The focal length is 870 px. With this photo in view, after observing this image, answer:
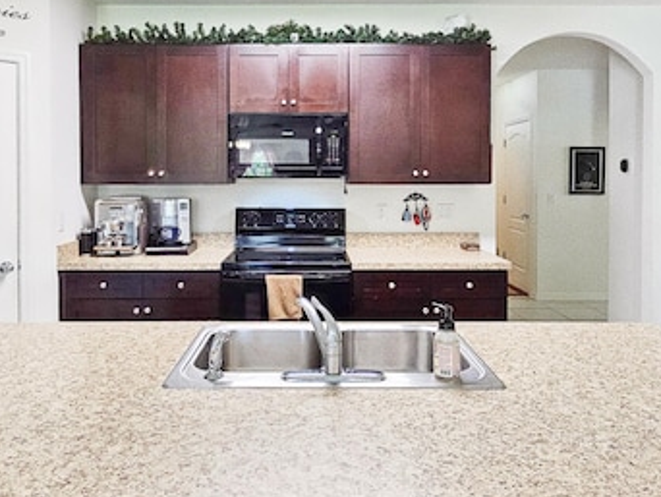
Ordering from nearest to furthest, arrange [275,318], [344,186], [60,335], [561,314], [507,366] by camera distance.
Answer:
[507,366] → [60,335] → [275,318] → [344,186] → [561,314]

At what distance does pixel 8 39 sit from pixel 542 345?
127 inches

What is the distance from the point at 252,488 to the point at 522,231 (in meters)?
8.34

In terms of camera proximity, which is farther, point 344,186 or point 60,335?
point 344,186

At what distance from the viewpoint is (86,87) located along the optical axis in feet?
16.5

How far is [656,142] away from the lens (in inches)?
218

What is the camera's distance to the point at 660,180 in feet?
18.2

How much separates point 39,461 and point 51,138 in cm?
351

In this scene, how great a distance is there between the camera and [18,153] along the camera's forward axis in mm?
4395

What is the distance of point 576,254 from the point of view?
28.7 feet

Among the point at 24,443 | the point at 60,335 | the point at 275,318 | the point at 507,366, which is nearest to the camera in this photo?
the point at 24,443

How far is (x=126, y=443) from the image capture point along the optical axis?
1.46 metres

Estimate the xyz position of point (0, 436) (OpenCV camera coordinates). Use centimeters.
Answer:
(-58, 33, 149)

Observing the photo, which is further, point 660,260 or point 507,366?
point 660,260

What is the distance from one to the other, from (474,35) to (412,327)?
10.1 ft

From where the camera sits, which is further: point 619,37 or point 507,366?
point 619,37

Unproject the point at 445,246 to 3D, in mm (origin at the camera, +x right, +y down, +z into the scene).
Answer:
(711, -9, 5406)

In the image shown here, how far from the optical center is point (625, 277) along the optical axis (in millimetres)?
6100

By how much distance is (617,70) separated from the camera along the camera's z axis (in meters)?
6.30

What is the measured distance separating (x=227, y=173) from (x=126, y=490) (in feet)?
12.9

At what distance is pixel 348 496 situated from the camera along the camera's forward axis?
1210 millimetres

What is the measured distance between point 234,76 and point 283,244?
1037mm

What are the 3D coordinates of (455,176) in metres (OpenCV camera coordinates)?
(0.73, -0.42, 5.14)
